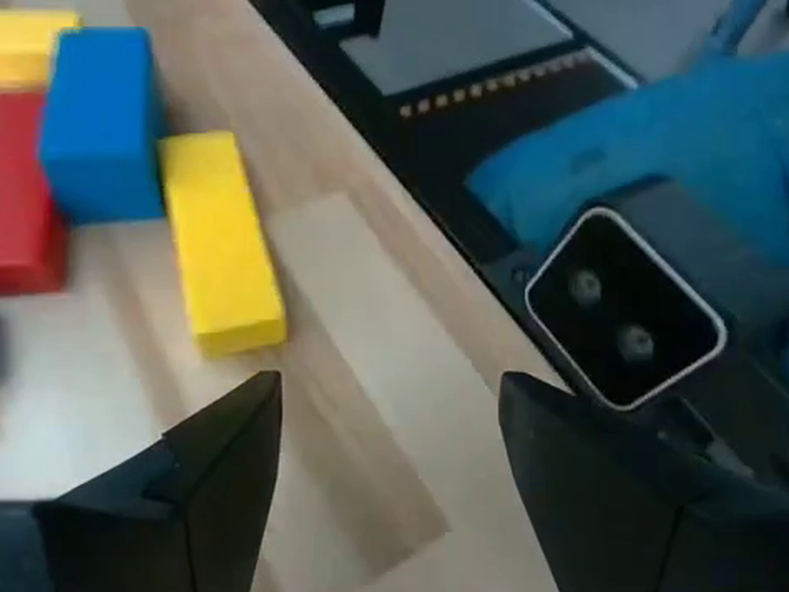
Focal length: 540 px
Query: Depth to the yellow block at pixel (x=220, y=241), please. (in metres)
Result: Roughly 0.154 metres from the viewpoint.
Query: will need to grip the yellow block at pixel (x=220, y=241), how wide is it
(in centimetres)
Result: That'd be about 2.5 centimetres.
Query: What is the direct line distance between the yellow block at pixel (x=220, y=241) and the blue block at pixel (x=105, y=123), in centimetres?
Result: Estimated: 4.9 centimetres.
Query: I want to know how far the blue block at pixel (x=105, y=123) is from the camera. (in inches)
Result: Somewhere near 6.2 inches.
